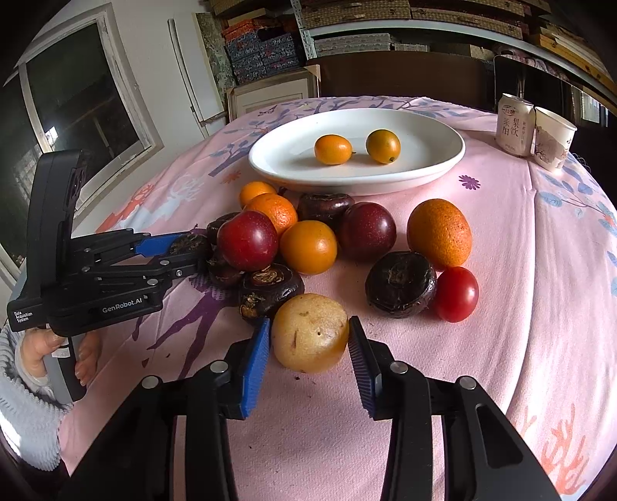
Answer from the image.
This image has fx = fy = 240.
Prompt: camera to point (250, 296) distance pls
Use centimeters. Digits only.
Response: 13.9

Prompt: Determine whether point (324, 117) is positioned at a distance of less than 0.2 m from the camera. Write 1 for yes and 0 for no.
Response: 0

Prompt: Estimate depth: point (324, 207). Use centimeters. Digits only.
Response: 16.5

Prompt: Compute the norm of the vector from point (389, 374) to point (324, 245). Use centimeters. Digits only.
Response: 9.3

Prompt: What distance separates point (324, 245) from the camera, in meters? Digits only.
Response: 0.148

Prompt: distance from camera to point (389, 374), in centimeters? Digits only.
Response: 7.2

